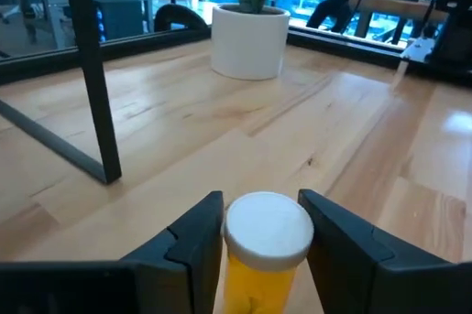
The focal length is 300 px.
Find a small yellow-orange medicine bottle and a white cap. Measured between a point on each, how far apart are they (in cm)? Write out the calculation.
Small yellow-orange medicine bottle: pixel (259, 276), depth ≈ 8.5 cm
White cap: pixel (268, 227), depth ≈ 8.5 cm
Gap across the image ≈ 1.4 cm
Depth gap = 8.5 − 8.5 = 0.0 cm
Straight-line distance = √(gap across the image² + depth gap²) = √(1.4² + 0.0²) = 1.4 cm
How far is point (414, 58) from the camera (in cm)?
42.4
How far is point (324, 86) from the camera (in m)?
0.365
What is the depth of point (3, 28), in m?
3.367
